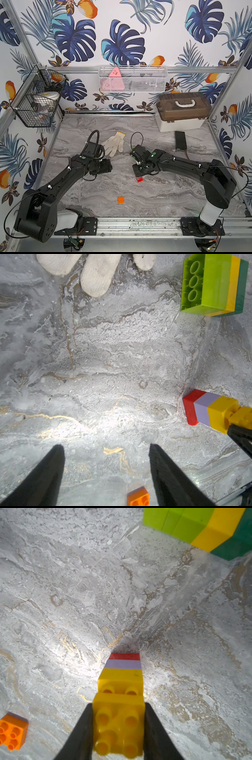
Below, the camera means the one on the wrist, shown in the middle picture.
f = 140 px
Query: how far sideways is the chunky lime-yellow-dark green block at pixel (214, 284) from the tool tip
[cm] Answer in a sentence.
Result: I need to move sideways to line up with the chunky lime-yellow-dark green block at pixel (214, 284), and the move is 13.6 cm to the right.
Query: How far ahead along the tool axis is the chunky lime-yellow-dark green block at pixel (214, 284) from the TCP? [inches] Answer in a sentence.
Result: In the pointing direction, the distance still to close between the jaws and the chunky lime-yellow-dark green block at pixel (214, 284) is 5.7 in.
